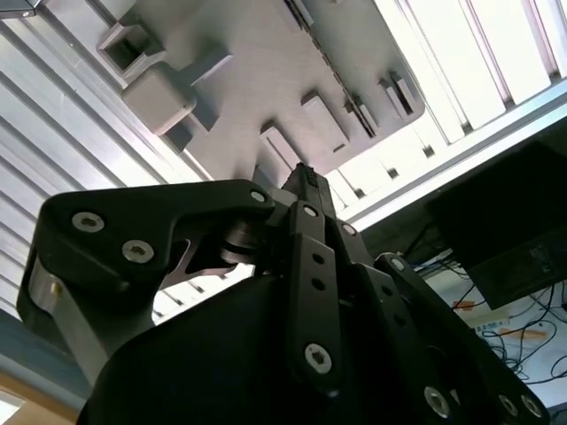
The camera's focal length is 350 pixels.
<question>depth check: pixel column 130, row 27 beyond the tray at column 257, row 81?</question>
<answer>no</answer>
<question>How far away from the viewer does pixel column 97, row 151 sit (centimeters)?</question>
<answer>35.6 cm or so.</answer>
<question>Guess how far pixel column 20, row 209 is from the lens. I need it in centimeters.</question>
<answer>It's 39.4 cm away.</answer>
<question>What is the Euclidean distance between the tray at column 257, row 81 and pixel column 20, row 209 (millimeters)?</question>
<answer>Looks like 310 mm.</answer>
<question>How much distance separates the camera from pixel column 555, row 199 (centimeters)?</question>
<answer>Depth: 97.4 cm.</answer>
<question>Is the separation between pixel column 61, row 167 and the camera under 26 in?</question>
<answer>yes</answer>
